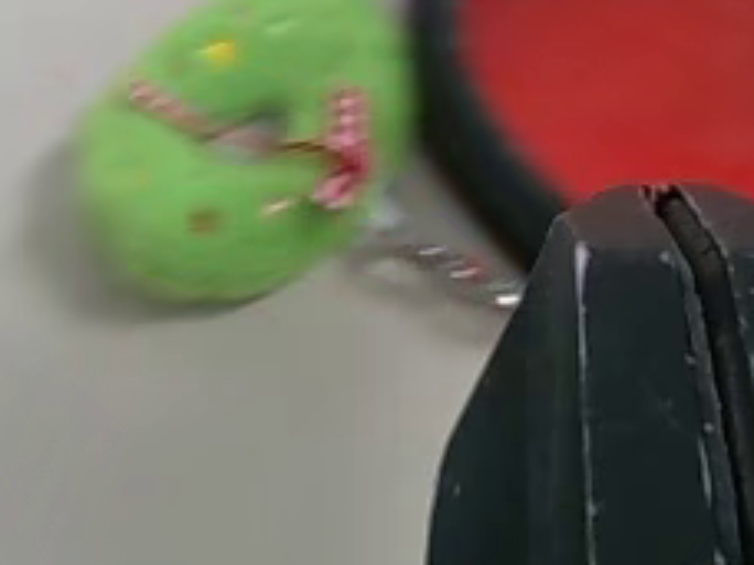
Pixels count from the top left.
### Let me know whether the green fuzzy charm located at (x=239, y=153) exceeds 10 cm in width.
No

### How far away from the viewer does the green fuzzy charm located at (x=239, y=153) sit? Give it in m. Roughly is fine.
Around 0.24 m

